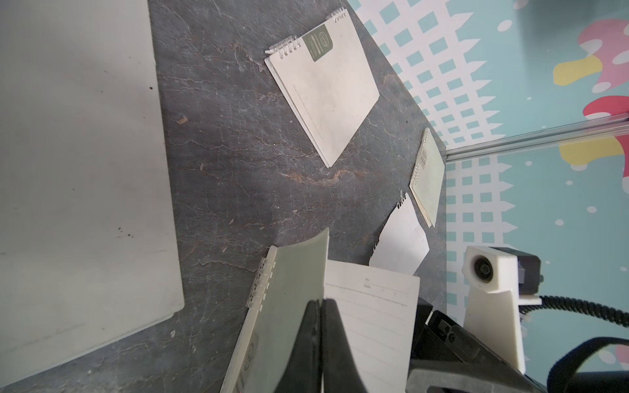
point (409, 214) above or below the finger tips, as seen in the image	above
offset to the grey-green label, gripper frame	right 0.1 cm, up 12.6 cm, forward 30.0 cm
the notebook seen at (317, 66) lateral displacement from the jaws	right 0.1 cm
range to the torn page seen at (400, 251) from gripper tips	38.8 cm
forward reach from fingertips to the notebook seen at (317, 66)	28.0 cm
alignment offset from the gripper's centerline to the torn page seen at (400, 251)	right 16.7 cm, down 21.2 cm
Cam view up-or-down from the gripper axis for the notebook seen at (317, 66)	up
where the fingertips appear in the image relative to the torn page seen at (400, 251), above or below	below
